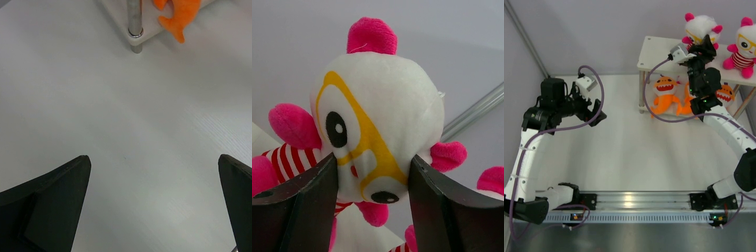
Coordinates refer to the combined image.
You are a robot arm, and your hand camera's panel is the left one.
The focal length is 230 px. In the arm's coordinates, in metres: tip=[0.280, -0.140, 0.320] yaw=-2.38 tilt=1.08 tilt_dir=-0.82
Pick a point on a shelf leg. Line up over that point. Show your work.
Shelf leg: at (133, 19)
Going straight down, the gripper lands at: (151, 174)
Error right in the picture ≈ -0.030 m
Error up in the picture ≈ 0.251 m
Picture right, in the arm's axes = (cos(yaw), sin(yaw)) = (cos(-2.38), sin(-2.38)) = (-0.724, -0.690)
Picture up, in the arm's axes = (-sin(yaw), cos(yaw)) = (0.690, -0.724)
Move = error right × picture right + error up × picture up = -0.030 × (-0.724, -0.690) + 0.251 × (0.690, -0.724) = (0.195, -0.161) m
Target = tip + move = (0.280, -0.140) + (0.195, -0.161) = (0.475, -0.301) m
Distance to move = √(0.195² + (-0.161)²) = 0.253 m
Lined up before the move (within 0.02 m)? 0.253 ≥ 0.02, so no
